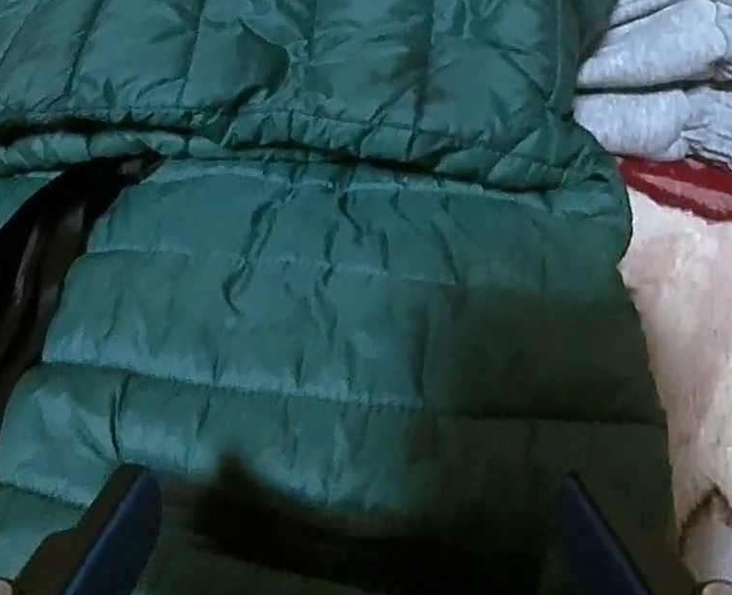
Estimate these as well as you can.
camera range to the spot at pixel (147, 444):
15 centimeters
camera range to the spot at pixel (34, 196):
20 centimeters
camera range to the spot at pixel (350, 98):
20 centimeters
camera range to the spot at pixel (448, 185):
21 centimeters
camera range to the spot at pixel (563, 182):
21 centimeters
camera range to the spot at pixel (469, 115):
20 centimeters
